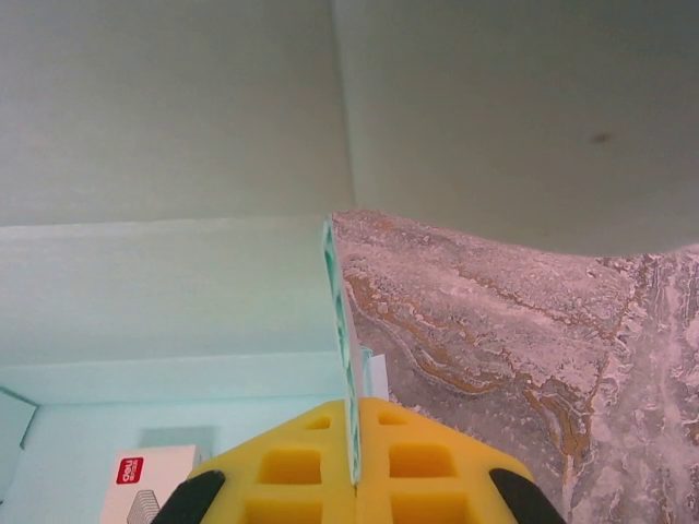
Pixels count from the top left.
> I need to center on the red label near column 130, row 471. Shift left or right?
It's left for the red label near column 130, row 471.
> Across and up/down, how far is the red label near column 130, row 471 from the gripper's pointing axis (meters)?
The gripper should go 0.082 m to the left and 0.063 m down.
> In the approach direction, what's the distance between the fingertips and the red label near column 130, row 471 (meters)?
Approx. 0.038 m.
